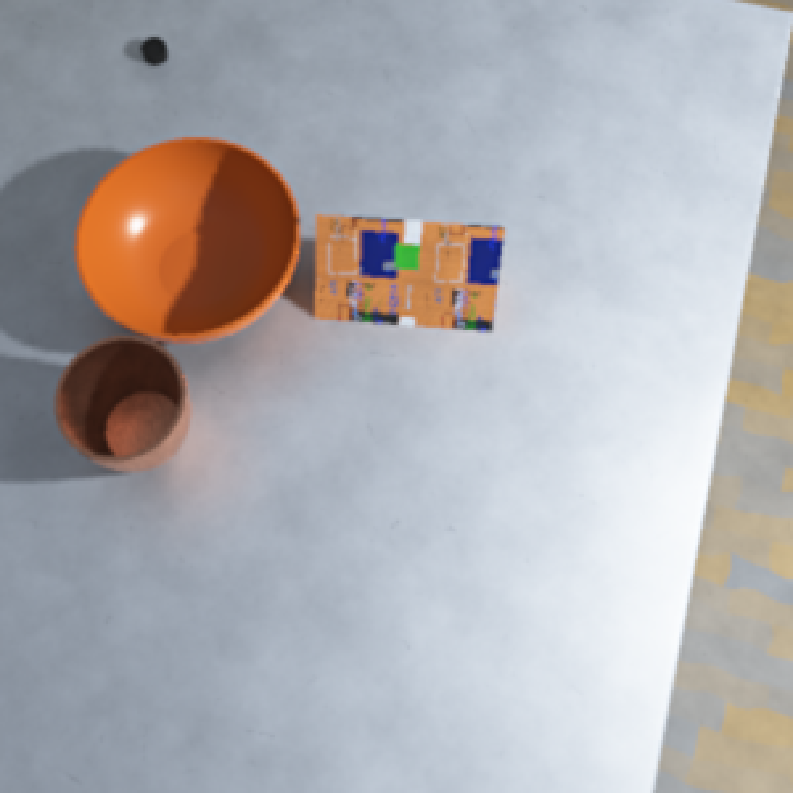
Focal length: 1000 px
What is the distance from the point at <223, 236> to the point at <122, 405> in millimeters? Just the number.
155
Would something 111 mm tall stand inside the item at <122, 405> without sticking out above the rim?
no
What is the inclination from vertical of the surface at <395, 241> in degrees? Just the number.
35
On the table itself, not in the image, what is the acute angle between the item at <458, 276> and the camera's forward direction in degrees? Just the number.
87
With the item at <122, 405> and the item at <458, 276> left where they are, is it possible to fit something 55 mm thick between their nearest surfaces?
yes
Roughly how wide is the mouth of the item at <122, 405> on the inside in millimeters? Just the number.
82
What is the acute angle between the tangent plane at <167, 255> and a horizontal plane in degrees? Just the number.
3
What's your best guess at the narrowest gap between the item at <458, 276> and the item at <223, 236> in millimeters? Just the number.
11
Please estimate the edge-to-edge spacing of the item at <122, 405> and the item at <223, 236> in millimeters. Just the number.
8
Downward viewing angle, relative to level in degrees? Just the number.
71
